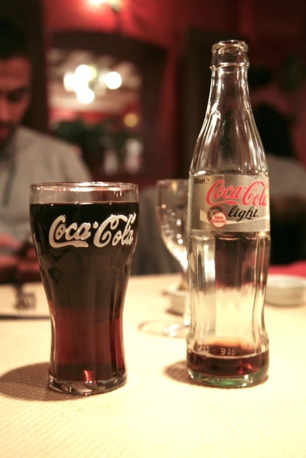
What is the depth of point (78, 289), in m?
0.49
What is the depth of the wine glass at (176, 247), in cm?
78.6
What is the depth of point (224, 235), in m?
0.53
